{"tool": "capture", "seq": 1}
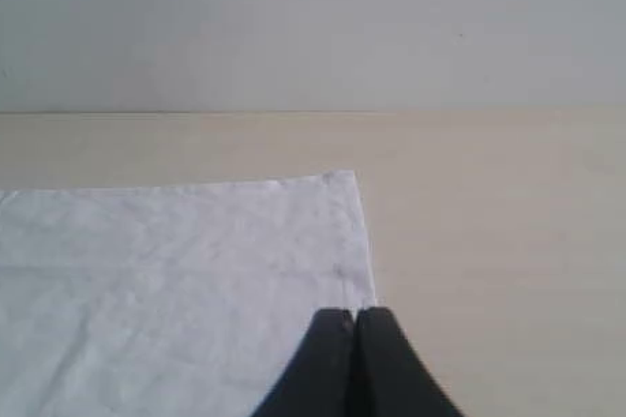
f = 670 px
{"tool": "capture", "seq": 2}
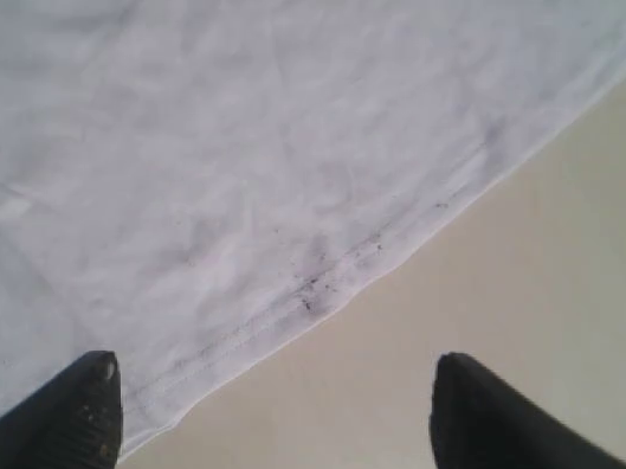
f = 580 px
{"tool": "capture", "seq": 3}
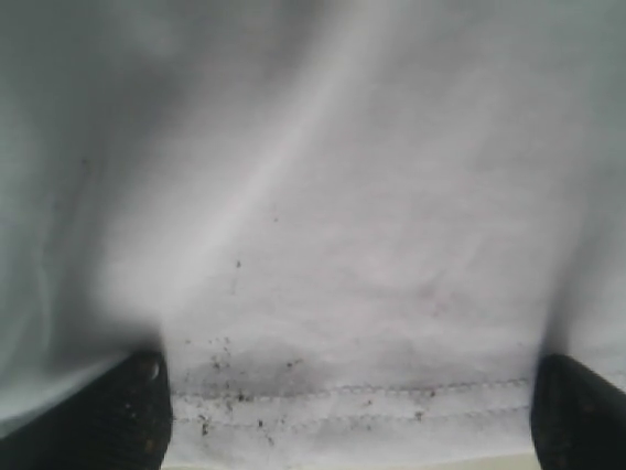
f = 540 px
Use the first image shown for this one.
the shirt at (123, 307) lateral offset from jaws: 13 cm to the left
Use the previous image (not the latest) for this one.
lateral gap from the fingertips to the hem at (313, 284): 2 cm to the right
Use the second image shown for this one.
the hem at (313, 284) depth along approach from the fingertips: 16 cm
